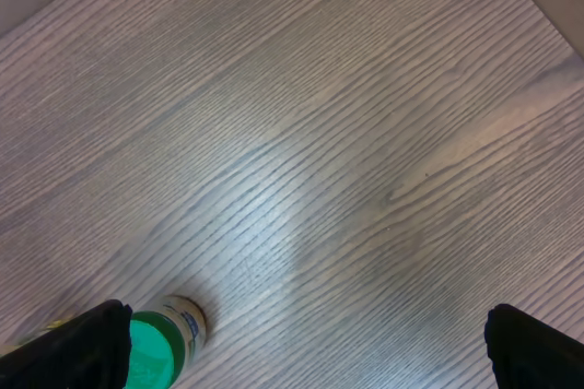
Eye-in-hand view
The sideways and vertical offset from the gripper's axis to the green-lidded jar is 11.6 centimetres to the left and 14.0 centimetres down.
